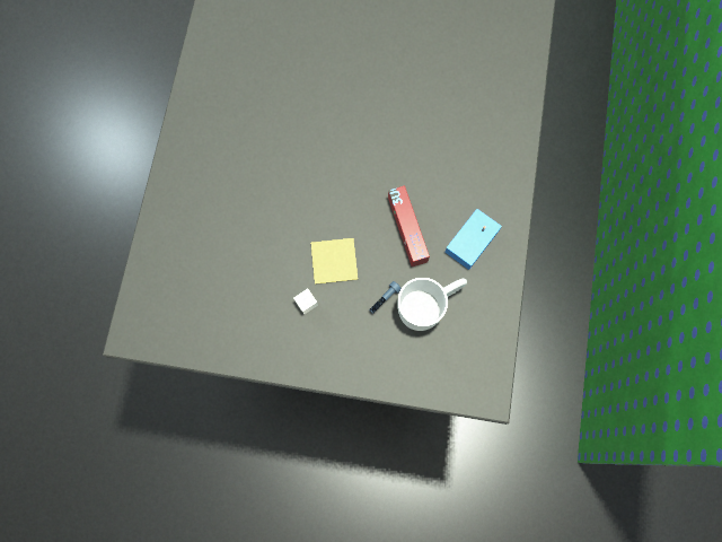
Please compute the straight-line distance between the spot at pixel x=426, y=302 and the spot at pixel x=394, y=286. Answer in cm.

5.8

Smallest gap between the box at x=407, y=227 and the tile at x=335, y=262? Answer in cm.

7.3

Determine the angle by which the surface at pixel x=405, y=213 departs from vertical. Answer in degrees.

90

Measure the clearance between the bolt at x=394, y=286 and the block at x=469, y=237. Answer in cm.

9.3

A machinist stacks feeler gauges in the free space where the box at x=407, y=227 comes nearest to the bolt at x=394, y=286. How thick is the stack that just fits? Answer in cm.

3.8

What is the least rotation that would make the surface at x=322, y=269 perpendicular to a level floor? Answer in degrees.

90

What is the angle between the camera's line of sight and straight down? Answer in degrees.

15

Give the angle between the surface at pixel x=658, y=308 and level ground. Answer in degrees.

90

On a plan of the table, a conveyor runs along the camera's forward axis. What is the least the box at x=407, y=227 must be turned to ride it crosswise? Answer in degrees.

73

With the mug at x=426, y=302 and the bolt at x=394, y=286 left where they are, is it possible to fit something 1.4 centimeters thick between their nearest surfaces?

No.

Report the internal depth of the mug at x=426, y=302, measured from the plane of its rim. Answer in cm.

5.8

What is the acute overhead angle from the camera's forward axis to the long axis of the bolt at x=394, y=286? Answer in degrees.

46

